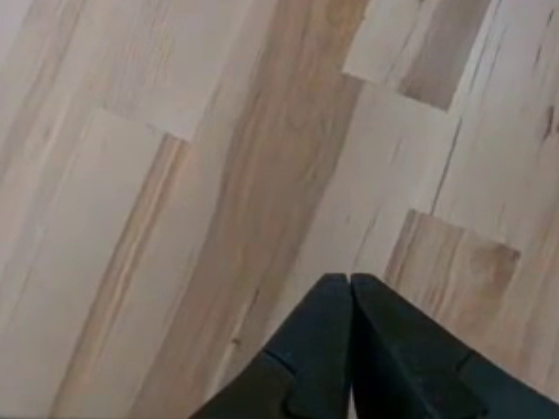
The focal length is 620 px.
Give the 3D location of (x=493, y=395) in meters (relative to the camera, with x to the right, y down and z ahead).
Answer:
(0.022, 0.019, 0.064)

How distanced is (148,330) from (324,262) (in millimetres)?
73

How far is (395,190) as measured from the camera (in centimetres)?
23.3

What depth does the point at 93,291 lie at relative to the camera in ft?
0.797

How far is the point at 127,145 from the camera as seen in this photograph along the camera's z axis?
0.247m

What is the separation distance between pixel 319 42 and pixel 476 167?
0.078 meters

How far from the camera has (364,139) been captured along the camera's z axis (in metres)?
0.236

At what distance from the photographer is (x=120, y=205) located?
245mm

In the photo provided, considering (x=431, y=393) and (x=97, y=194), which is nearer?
(x=431, y=393)

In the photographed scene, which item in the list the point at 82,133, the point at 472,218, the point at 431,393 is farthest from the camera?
the point at 82,133

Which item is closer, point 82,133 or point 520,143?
point 520,143

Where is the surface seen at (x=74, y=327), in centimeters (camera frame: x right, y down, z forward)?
(-8.0, 4.6, 24.2)

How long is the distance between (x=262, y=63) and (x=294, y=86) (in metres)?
0.016

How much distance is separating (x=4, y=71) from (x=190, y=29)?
0.263 feet

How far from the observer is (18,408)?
24.2 centimetres

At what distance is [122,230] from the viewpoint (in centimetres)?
24.4

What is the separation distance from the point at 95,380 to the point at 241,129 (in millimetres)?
112

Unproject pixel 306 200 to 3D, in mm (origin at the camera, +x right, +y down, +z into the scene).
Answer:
(10, -4, 237)

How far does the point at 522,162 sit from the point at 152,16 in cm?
15.8

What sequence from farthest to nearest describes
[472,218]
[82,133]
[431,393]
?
1. [82,133]
2. [472,218]
3. [431,393]

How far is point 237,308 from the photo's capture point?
0.236m

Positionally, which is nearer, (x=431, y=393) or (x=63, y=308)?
(x=431, y=393)

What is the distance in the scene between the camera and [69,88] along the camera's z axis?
252 millimetres
